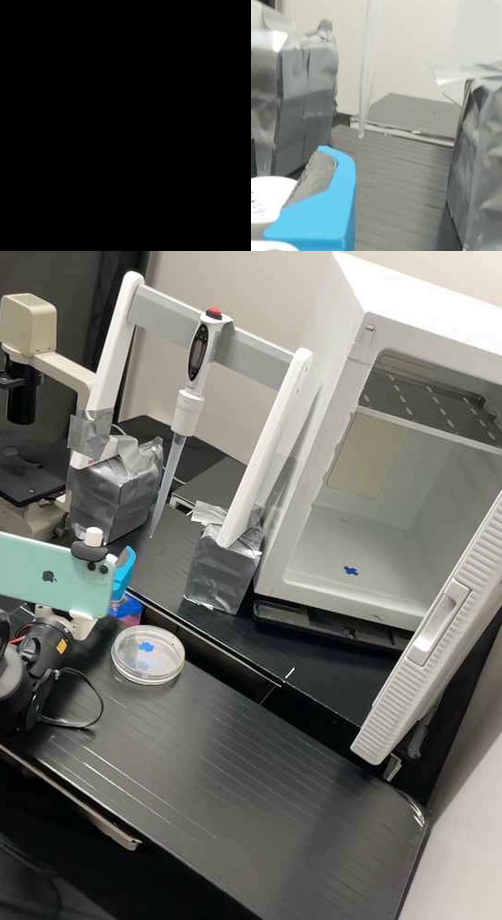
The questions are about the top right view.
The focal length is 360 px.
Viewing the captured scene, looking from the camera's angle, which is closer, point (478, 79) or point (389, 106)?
point (478, 79)

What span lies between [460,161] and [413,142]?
17.4 centimetres

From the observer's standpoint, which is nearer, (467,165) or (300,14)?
(467,165)

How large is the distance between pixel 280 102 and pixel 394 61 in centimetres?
74.9

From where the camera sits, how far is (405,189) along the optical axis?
1.076 ft

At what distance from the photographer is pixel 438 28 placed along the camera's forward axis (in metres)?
0.950

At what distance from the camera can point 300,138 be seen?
0.334 m

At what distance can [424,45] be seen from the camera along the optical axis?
0.973m

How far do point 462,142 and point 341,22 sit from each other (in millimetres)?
842

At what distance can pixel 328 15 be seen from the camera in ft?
3.454

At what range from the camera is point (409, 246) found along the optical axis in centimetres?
25.0

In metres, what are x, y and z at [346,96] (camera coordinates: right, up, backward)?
(-0.090, 0.085, -1.089)

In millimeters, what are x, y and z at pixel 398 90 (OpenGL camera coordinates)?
(62, 100, -1026)

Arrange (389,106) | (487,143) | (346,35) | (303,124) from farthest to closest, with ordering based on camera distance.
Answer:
(346,35) → (389,106) → (303,124) → (487,143)

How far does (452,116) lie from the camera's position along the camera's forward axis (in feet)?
2.011

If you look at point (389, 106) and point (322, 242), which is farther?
point (389, 106)

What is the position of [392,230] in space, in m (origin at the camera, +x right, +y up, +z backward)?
(0.012, -0.076, -0.266)

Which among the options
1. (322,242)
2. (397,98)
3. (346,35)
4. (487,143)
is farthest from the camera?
(346,35)

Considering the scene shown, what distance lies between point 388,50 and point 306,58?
2.364 feet

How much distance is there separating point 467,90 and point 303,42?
0.511ft

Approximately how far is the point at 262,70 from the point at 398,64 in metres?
0.753

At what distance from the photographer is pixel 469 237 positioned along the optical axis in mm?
242

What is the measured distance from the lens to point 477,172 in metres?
0.230
